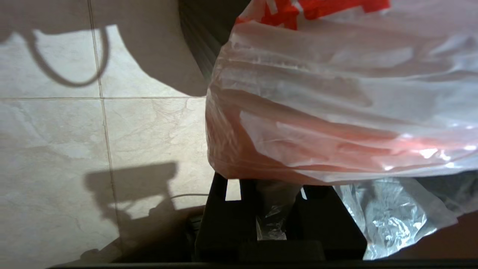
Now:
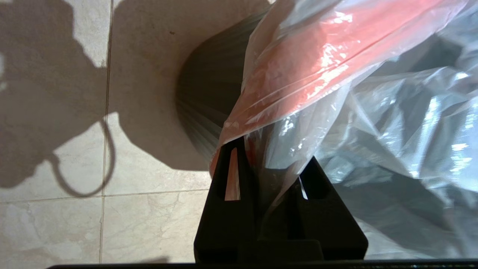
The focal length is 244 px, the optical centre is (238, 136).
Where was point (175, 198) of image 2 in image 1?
[183, 105]
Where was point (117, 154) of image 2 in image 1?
[110, 49]
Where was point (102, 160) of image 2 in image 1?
[93, 55]
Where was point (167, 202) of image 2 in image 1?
[174, 108]
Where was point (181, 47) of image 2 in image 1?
out of view
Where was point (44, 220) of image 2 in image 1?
[42, 120]
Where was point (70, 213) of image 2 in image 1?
[68, 114]
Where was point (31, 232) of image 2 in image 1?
[31, 131]
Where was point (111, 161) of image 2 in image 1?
[105, 58]
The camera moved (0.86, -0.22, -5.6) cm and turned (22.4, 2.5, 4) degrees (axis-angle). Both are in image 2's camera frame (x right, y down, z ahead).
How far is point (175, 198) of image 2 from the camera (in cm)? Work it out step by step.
Same point in image 1: (183, 105)
Lens distortion: small
Without the rotation = (183, 105) rotated by (-22.4, -2.5, -4) degrees = (171, 207)
Disparity in y = 207 − 198 = 9 px, too small to triangulate
Estimated depth ≈ 42.0 cm
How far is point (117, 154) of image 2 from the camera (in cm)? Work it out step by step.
Same point in image 1: (110, 49)
Lens distortion: small
Without the rotation = (110, 49) rotated by (-22.4, -2.5, -4) degrees = (101, 156)
Disparity in x = 101 − 117 = -16 px
Pixels from centre = 101 − 238 = -137 px
Depth = (focal length × move right − pixels from centre × move ahead) / disparity = (244 × 0.86 − (-137) × (-5.6)) / (-16) = (209.84 − 767.2) / (-16) = -557.36 / (-16) = 34.8 cm
